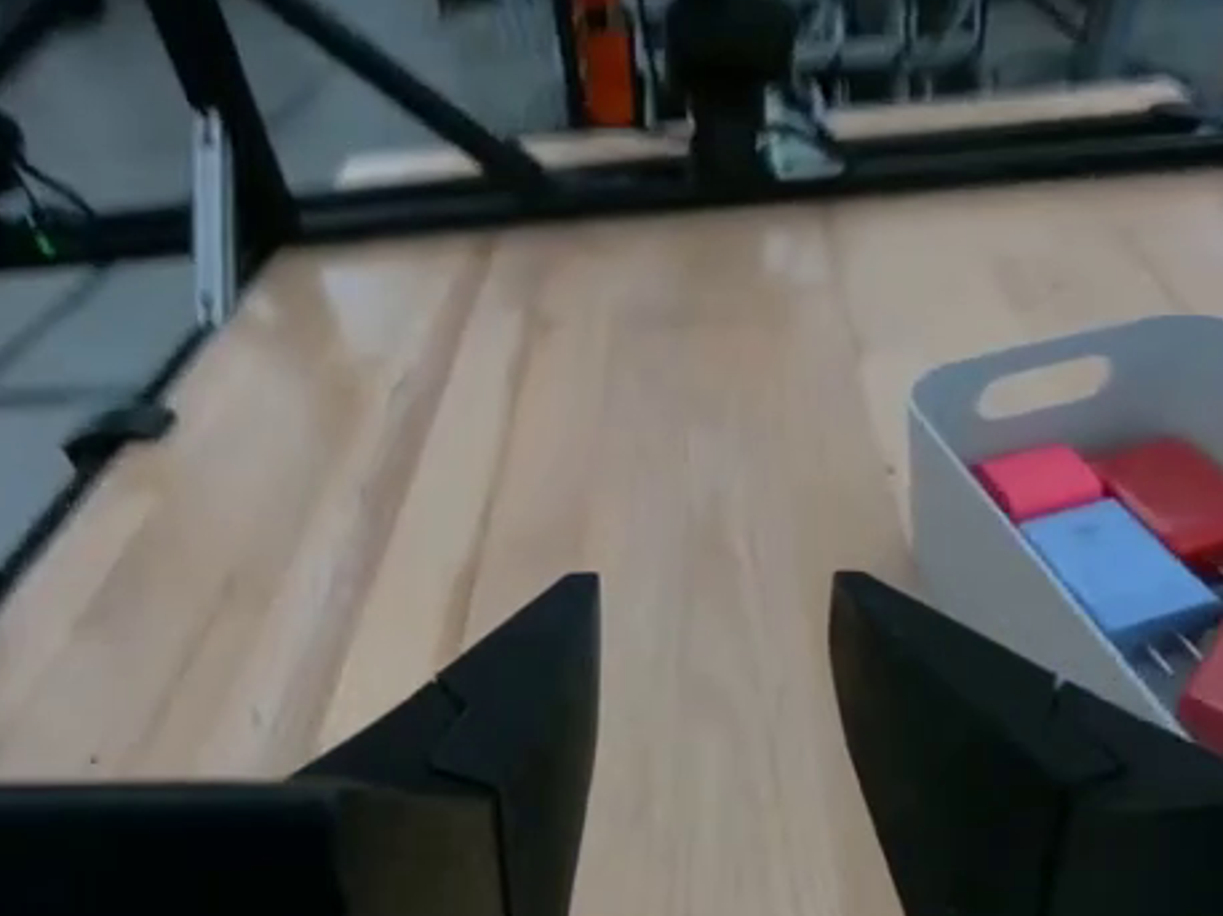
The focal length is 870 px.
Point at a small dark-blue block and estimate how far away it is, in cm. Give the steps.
Pixel: (1144, 599)
Edge pixels: (1060, 514), (1177, 631)
Apparent span = √((1177 − 1060)² + (631 − 514)²) = 165 px
True span ≈ 5.6 cm
Distance from the camera = focal length × true span / apparent span = 870 × 5.6 / 165 = 29.5 cm
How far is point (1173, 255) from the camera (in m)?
0.52
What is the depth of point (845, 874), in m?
0.27
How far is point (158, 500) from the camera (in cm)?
45.7
